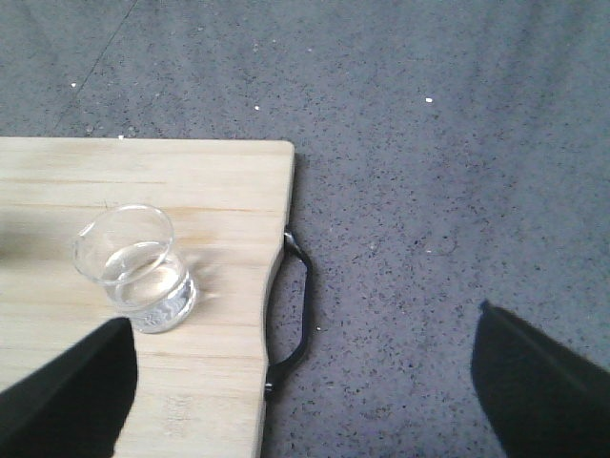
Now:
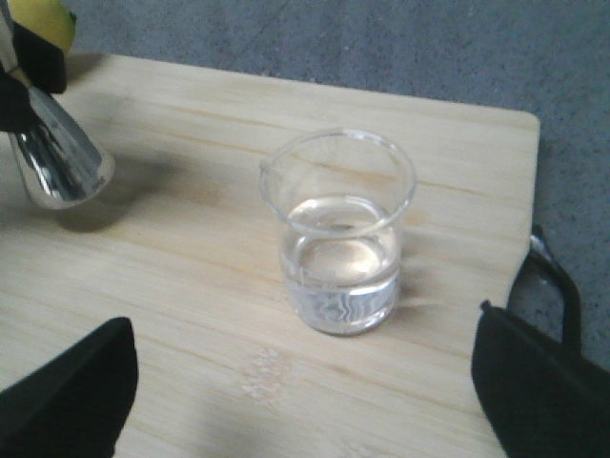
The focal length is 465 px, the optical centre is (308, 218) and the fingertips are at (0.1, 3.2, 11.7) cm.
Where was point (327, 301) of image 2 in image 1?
[146, 313]
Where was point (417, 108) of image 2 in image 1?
[208, 149]
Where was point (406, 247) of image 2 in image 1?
[201, 261]
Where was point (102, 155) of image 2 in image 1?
out of view
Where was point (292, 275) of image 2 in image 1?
[118, 304]
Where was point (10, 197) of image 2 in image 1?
out of view
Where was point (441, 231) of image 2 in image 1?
[226, 243]
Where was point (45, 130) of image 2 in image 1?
out of view
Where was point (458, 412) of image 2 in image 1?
[235, 359]
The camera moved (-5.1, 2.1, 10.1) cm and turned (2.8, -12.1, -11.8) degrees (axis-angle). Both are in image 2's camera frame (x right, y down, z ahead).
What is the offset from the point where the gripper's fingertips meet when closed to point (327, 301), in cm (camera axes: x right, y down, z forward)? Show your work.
In image 1: (146, 313)
Lens distortion: small
With the camera's turn undone = (146, 313) rotated by (-2.8, 12.1, 11.8) degrees = (231, 307)
Parallax in x = 231 - 327 = -96 px
Pixels from centre = 231 - 308 = -77 px
Depth = (focal length * move right - pixels from centre * move ahead) / parallax = (465 * (-5.1) - (-77) * 10.1) / (-96) = (-2371.5 - (-777.7)) / (-96) = -1593.8 / (-96) = 16.6 cm
Right of the camera = (x - centre x) * depth / focal length = (327 - 308) * 16.6 / 465 = 0.7 cm
Down from the camera = (y - centre y) * depth / focal length = (301 - 218) * 16.6 / 465 = 3.0 cm
From the fingertips = (right, down, depth) - fingertips = (0.7, 3.0, 16.6) - (0.1, 3.2, 11.7) = (0.6, -0.2, 4.9) cm
Between the fingers? no
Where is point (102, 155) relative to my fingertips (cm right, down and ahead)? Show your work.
In image 1: out of view, so can't triangulate
Depth by eye ≈ 21.9 cm
Right of the camera = (x - centre x) * depth / focal length = (102 - 308) * 21.9 / 465 = -9.7 cm
Down from the camera = (y - centre y) * depth / focal length = (155 - 218) * 21.9 / 465 = -3.0 cm
From the fingertips = (right, down, depth) - fingertips = (-9.7, -3.0, 21.9) - (0.1, 3.2, 11.7) = (-9.8, -6.2, 10.2) cm
Between the fingers? no
